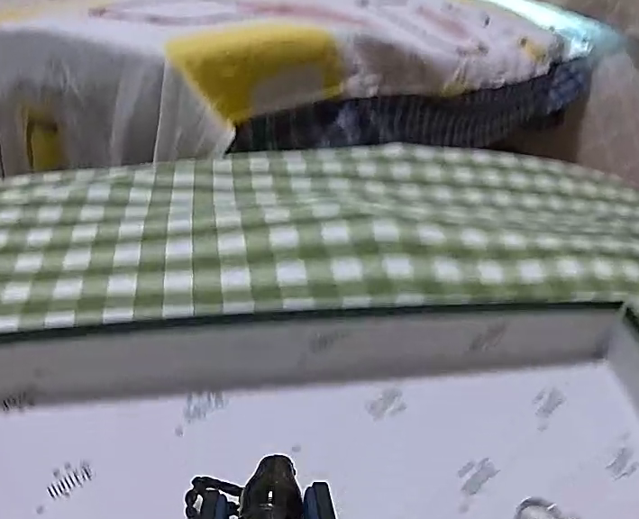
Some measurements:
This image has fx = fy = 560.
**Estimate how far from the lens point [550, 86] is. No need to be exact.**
1293mm.

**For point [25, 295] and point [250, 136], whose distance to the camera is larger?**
Point [250, 136].

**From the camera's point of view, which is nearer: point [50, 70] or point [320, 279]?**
Point [320, 279].

